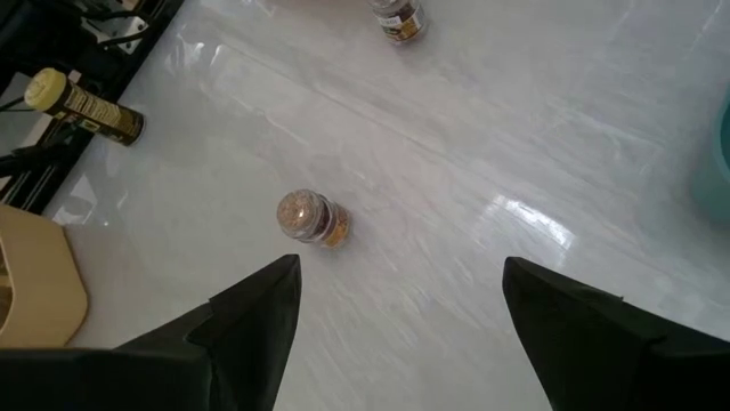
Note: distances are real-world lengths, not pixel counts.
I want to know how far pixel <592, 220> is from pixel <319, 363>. about 23.0 centimetres
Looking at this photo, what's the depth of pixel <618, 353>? about 6.4 centimetres
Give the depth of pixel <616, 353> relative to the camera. about 6.5 centimetres
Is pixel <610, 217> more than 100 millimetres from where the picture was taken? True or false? true
